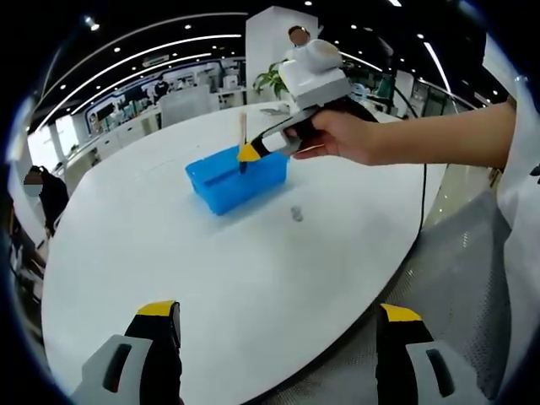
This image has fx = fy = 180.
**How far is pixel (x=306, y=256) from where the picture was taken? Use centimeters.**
23.0 cm.

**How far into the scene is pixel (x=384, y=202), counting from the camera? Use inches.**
12.3 in.

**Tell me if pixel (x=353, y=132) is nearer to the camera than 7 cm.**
No.

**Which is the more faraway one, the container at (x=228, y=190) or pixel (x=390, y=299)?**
The container at (x=228, y=190).

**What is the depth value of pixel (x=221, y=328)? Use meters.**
0.161 m.

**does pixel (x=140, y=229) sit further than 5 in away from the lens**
Yes.

